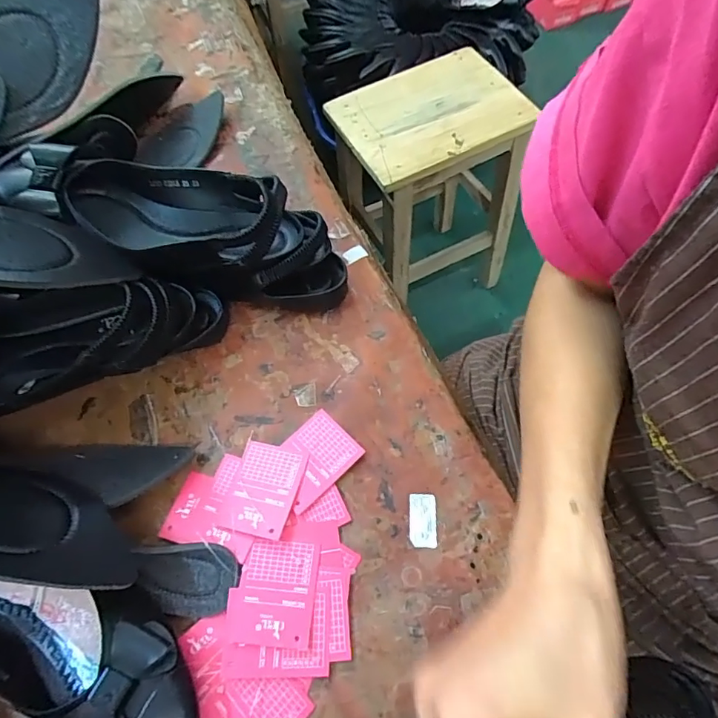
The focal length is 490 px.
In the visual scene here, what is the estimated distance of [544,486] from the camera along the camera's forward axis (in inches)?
9.49

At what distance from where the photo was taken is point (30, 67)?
1.228 ft

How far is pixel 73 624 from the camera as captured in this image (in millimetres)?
357

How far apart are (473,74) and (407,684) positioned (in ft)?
3.222

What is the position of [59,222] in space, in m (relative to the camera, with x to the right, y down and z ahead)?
(-0.236, -0.108, 0.389)

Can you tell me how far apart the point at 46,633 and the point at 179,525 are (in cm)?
11.1

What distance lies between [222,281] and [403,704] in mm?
363

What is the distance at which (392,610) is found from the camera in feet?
1.186

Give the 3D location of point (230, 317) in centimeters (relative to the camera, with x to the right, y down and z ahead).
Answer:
(-12.5, -4.1, 48.0)

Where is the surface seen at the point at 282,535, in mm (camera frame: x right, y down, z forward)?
(-60, 137, 383)

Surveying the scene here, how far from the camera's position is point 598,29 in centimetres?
167.5

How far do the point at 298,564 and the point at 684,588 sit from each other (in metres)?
0.274

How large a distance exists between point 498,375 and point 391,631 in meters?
0.261

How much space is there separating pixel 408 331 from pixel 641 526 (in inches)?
9.50

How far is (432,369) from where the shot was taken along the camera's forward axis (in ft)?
1.471

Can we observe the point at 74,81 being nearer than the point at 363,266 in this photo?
Yes

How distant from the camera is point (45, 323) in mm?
416

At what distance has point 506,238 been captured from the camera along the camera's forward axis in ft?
3.816

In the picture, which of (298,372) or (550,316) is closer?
(550,316)

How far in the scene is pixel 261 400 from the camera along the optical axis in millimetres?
441

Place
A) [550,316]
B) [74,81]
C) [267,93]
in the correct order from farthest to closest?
1. [267,93]
2. [74,81]
3. [550,316]

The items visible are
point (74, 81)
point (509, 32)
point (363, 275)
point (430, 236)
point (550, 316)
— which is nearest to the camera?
point (550, 316)
